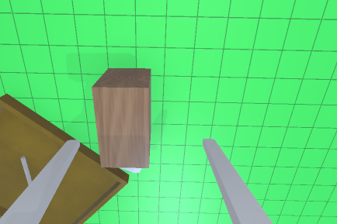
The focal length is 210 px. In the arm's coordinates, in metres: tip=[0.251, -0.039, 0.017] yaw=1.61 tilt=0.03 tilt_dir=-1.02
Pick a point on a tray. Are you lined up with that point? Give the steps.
Tray: at (4, 177)
Spot straight below the gripper: (146, 103)
Gap right in the image ≈ -0.218 m
Gap up in the image ≈ -0.151 m
Image right, in the arm's axes = (cos(yaw), sin(yaw)) = (cos(1.61), sin(1.61)) = (-0.039, 0.999)
Image up, in the arm's axes = (-sin(yaw), cos(yaw)) = (-0.999, -0.039)
Move = gap right * image right + gap up * image up = -0.218 * (-0.039, 0.999) + (-0.151) * (-0.999, -0.039) = (0.159, -0.212) m
Target = tip + move = (0.251, -0.039) + (0.159, -0.212) = (0.410, -0.251) m
Length of the move = sqrt(0.159^2 + (-0.212)^2) = 0.265 m
Lined up (within 0.02 m)? 0.265 >= 0.02, so no
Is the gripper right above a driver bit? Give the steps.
Driver bit: at (26, 169)
Spot straight below the gripper: (146, 103)
Gap right in the image ≈ -0.177 m
Gap up in the image ≈ -0.133 m
Image right, in the arm's axes = (cos(yaw), sin(yaw)) = (cos(1.61), sin(1.61)) = (-0.039, 0.999)
Image up, in the arm's axes = (-sin(yaw), cos(yaw)) = (-0.999, -0.039)
Move = gap right * image right + gap up * image up = -0.177 * (-0.039, 0.999) + (-0.133) * (-0.999, -0.039) = (0.140, -0.172) m
Target = tip + move = (0.251, -0.039) + (0.140, -0.172) = (0.391, -0.211) m
Length of the move = sqrt(0.140^2 + (-0.172)^2) = 0.222 m
Lined up (within 0.02 m)? 0.222 >= 0.02, so no
